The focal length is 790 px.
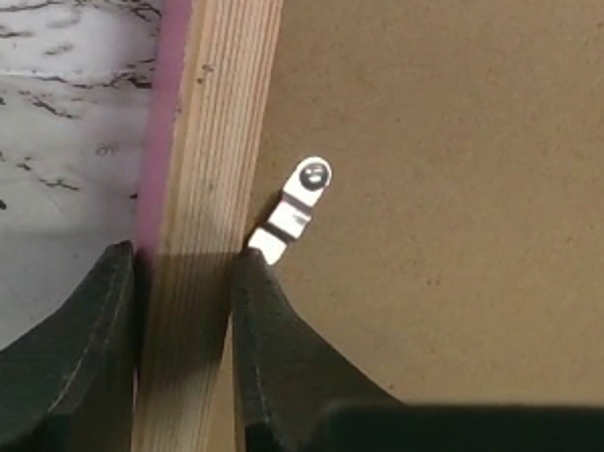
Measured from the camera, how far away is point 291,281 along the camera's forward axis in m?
0.161

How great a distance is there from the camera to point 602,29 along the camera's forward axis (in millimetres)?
166

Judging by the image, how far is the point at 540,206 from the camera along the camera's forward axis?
0.577 feet

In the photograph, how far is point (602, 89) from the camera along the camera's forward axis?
171 millimetres

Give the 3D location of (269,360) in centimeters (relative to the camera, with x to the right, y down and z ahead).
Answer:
(-0.4, 1.5, 9.2)

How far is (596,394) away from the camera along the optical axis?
20.3 centimetres

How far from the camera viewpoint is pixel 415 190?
16.3 cm

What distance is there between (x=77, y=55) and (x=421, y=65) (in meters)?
0.065

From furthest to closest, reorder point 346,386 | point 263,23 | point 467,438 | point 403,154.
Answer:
point 403,154 → point 263,23 → point 346,386 → point 467,438

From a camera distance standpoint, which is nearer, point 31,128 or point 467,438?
point 467,438

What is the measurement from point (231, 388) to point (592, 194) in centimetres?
12.2

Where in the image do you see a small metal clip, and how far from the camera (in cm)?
(297, 204), 15.4 cm

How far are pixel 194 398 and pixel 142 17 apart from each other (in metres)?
0.082

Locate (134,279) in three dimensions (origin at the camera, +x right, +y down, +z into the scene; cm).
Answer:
(-2.8, 0.9, 13.1)

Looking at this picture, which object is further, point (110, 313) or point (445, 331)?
point (445, 331)

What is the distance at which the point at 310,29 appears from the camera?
14.3 centimetres

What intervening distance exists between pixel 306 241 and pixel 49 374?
0.079 m

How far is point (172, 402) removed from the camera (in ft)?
0.450
